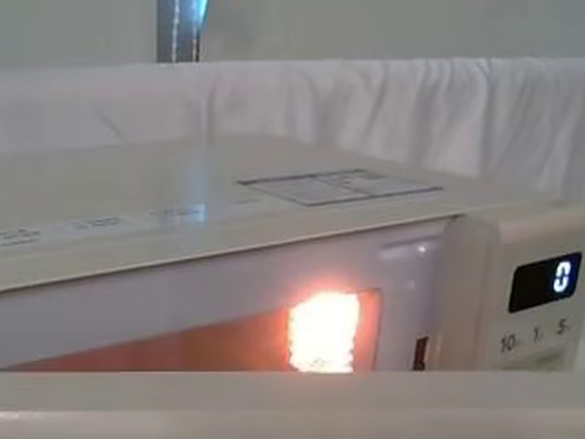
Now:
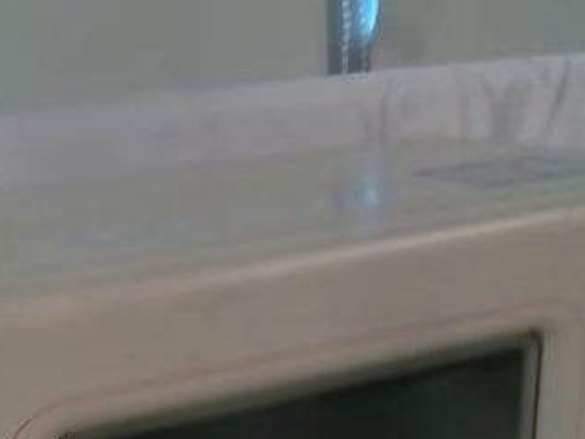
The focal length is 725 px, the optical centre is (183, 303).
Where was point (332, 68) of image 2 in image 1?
[160, 52]
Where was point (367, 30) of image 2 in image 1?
[197, 16]
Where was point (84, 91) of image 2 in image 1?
out of view
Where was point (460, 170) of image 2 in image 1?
[284, 181]
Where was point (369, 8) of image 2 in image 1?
out of view
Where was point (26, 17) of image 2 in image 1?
out of view
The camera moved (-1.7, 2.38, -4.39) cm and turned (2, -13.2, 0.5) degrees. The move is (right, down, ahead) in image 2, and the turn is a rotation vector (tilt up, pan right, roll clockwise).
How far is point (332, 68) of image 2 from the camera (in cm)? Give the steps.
Same point in image 1: (160, 52)
Lens distortion: small
Corrected for the turn = (160, 52) rotated by (-2, 13.2, -0.5) degrees = (326, 75)
Shift in y = 75 - 68 = 7 px, too small to triangulate
Depth ≈ 89.7 cm
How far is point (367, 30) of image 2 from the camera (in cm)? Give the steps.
Same point in image 1: (197, 16)
Lens distortion: small
Corrected for the turn = (197, 16) rotated by (-2, 13.2, -0.5) degrees = (364, 36)
Shift in y = 36 - 30 = 6 px, too small to triangulate
Depth ≈ 89.2 cm
